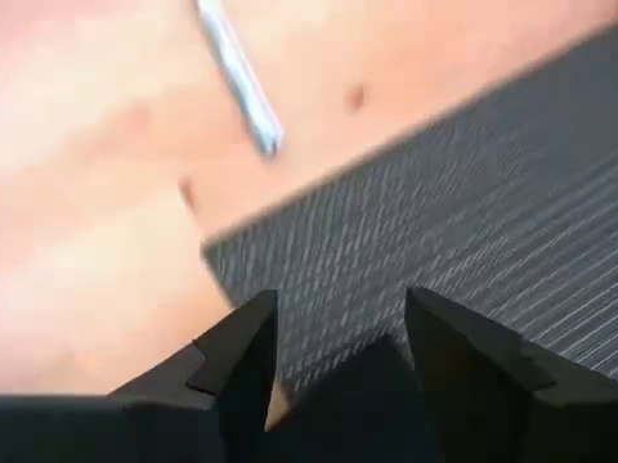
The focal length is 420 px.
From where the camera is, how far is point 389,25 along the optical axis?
0.219 meters

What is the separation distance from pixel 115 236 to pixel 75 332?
0.046 m

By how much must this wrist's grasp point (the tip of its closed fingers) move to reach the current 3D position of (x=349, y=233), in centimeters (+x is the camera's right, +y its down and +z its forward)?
(1.1, -1.9, 9.6)

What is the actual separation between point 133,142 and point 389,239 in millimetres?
132

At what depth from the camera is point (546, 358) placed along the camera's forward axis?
0.068 metres

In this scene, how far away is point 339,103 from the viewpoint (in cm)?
21.1

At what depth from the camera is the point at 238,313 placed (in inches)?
3.37

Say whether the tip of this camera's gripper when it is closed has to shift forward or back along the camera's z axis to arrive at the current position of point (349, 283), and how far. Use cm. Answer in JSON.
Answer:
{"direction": "forward", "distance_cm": 9.4}

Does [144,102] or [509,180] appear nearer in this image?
[144,102]

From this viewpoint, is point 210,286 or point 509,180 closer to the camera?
point 210,286

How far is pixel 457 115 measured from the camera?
22.0 centimetres

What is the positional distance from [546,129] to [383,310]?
13.5 cm

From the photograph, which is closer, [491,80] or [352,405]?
[352,405]

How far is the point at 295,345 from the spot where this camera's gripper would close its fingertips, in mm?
95

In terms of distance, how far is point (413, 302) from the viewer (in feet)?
0.317

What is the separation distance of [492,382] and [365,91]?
177mm

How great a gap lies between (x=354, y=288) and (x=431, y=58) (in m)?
0.128

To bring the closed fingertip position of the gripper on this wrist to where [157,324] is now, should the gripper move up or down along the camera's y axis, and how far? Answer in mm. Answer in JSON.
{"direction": "down", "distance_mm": 22}

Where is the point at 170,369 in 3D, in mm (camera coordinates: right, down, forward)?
(-21, 21, 62)

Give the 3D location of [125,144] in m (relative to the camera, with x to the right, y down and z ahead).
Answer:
(-0.086, -0.041, 0.194)

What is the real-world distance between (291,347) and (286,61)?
141mm

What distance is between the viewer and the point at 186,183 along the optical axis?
19.6cm

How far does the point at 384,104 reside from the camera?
215 millimetres

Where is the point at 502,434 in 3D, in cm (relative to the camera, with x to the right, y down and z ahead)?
(2.9, 3.1, 6.3)

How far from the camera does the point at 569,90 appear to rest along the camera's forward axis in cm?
23.2
